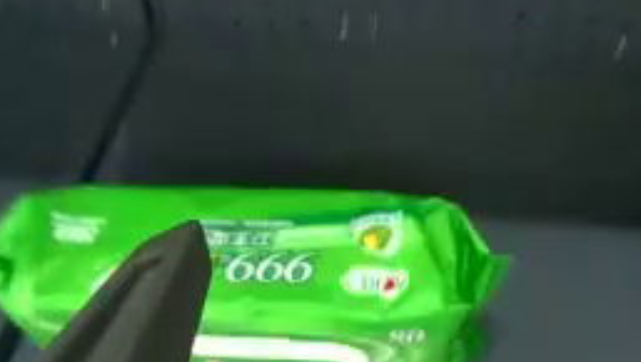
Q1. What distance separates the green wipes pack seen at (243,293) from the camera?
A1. 34.0 cm

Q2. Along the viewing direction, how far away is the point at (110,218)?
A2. 37.5 cm

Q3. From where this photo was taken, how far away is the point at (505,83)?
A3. 57.1 cm

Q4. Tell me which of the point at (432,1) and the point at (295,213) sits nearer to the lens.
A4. the point at (295,213)

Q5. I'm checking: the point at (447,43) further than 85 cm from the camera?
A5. no

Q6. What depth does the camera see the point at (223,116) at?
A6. 56.5 cm

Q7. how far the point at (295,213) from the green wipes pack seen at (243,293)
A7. 4.5 cm

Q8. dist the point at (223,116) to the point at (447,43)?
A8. 16.6 cm

